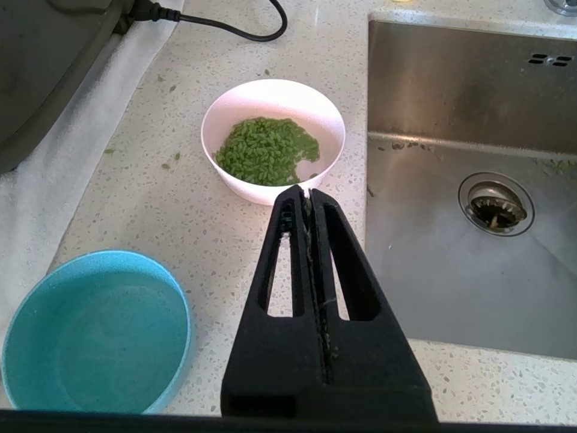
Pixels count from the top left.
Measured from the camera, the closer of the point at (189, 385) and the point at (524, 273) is the point at (189, 385).
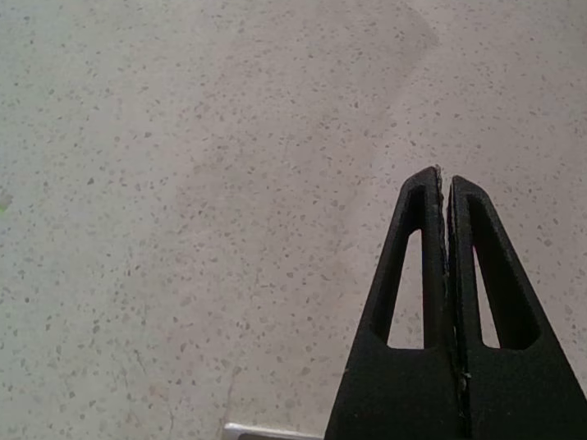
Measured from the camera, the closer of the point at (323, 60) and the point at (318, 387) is the point at (318, 387).
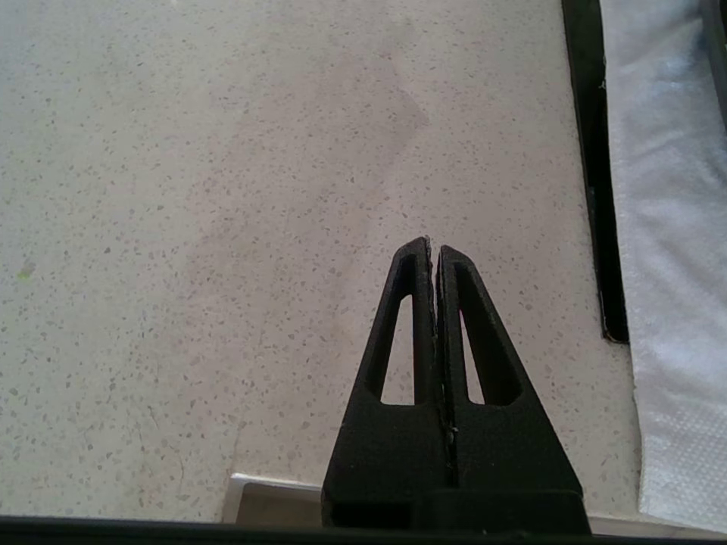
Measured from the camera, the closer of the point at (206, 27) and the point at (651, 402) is the point at (651, 402).
